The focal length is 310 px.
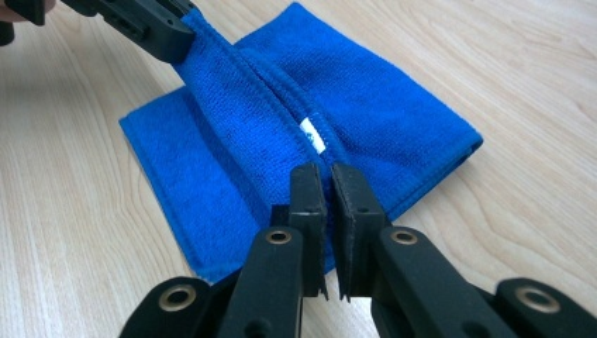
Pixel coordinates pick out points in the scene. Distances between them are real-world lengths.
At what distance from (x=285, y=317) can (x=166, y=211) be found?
0.127m

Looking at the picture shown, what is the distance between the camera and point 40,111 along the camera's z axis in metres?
0.209

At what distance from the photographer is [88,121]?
0.201 meters

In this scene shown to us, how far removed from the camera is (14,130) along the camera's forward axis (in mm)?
200

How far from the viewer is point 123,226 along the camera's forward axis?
0.519 feet

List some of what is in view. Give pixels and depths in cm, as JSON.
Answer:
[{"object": "small white tag", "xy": [314, 137], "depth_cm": 11.9}]

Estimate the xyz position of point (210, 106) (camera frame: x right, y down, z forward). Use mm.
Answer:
(-40, -29, 140)

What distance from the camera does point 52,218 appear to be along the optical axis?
16.2 centimetres

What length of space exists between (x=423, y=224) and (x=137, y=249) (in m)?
0.141

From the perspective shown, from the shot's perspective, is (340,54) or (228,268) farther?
(340,54)

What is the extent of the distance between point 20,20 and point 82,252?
146mm

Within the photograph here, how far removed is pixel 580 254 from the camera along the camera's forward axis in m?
0.138

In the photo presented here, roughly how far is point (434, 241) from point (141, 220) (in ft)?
0.483

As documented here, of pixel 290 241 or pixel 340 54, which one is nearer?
pixel 290 241

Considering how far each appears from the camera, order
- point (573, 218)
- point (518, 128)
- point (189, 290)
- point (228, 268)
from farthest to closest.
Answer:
point (518, 128) → point (573, 218) → point (228, 268) → point (189, 290)

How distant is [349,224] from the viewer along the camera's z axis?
7.3 cm

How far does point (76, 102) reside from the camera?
21.2 cm

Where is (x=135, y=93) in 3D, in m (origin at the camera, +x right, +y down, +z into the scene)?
(-0.114, -0.053, 0.214)
